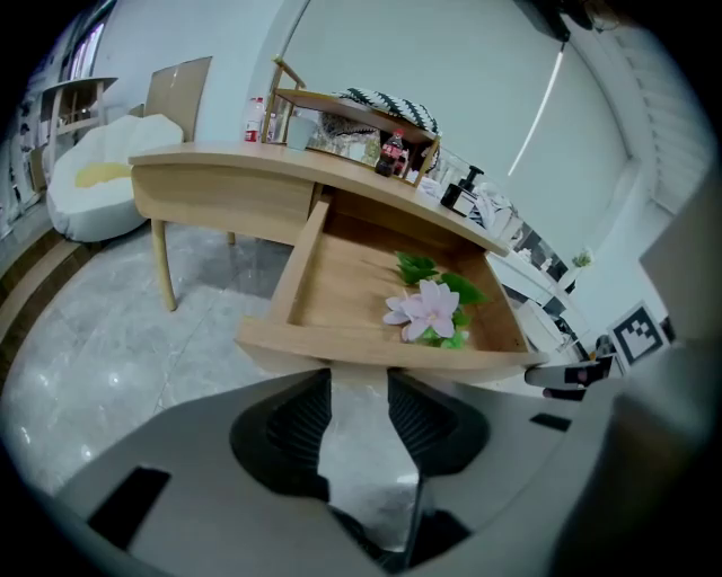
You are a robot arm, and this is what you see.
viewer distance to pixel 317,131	72.5cm.
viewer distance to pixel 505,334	22.8cm.
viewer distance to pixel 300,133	38.8cm.
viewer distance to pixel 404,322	21.3cm.
